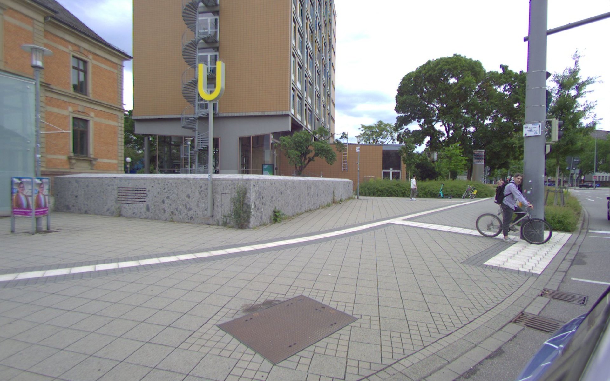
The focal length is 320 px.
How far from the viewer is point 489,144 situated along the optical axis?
135 ft

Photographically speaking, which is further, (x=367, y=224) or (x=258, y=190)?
(x=367, y=224)

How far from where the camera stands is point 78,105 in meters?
22.0

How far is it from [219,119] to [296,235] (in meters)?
27.9

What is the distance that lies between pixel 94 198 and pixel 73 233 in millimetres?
3845

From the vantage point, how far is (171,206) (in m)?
9.47

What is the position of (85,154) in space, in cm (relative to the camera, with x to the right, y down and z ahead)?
(-1563, -227, 2291)

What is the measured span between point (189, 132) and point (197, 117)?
182 centimetres

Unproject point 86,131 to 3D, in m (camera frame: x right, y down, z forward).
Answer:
(-15.56, -3.87, 22.85)

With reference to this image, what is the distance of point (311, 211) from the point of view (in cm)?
1266

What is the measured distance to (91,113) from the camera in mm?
23078

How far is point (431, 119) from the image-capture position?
4987 cm

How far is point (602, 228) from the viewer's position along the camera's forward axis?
35.3 ft

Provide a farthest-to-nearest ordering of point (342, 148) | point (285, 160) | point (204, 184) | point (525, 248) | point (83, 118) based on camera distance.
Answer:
point (285, 160) → point (342, 148) → point (83, 118) → point (204, 184) → point (525, 248)

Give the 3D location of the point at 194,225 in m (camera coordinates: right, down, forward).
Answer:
(-2.93, 1.04, 8.70)

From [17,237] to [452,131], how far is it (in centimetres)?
4846

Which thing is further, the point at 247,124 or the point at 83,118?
the point at 247,124

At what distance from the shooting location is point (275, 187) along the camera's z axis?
1000cm

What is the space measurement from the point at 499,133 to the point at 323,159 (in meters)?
25.1

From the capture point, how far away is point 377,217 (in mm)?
11326

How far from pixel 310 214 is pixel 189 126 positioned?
23038mm

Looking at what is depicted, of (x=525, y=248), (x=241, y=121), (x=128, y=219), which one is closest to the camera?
(x=525, y=248)

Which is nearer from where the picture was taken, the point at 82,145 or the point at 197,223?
the point at 197,223
